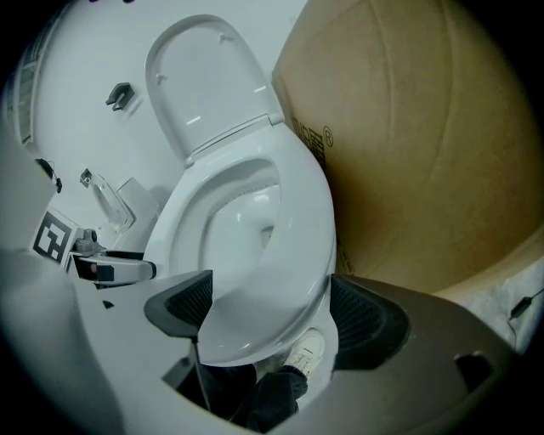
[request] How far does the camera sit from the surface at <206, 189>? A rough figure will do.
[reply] Maybe 34 centimetres.
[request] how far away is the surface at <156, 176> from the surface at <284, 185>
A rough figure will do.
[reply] Best guess: 112 centimetres.
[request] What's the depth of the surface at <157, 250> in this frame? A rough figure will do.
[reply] It's 18 centimetres away.
